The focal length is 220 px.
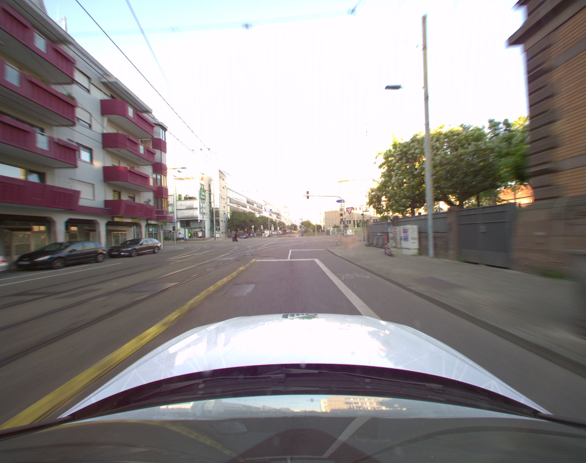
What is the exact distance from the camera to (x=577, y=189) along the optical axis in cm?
473

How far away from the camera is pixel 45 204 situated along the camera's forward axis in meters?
12.6

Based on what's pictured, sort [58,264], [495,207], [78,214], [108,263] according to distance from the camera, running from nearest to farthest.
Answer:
[495,207] < [58,264] < [108,263] < [78,214]

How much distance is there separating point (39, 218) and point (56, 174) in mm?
3048

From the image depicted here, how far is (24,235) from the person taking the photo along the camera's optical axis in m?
15.8

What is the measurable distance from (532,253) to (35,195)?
21.4m

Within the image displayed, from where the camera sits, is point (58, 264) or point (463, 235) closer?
point (463, 235)

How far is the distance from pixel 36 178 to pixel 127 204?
5.52 meters

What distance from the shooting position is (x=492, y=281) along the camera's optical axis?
516 centimetres

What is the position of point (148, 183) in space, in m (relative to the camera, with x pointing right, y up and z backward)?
(-14.50, 4.49, -21.35)

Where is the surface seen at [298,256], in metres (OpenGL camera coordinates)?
(0.08, -1.63, -13.54)

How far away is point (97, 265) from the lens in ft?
46.2

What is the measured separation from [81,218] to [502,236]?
23895 millimetres

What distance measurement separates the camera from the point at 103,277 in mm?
8756

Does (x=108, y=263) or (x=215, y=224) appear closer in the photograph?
(x=108, y=263)

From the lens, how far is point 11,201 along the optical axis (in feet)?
36.3

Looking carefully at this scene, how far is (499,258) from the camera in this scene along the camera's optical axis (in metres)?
6.41

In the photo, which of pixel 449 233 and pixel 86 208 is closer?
pixel 449 233

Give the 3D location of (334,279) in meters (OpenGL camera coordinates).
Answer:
(1.17, -1.55, -6.94)

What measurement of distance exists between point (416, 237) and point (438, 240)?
4.31ft

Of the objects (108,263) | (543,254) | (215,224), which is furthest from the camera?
(215,224)

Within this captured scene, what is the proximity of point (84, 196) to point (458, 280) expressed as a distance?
23.2 meters

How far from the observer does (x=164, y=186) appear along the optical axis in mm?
26205
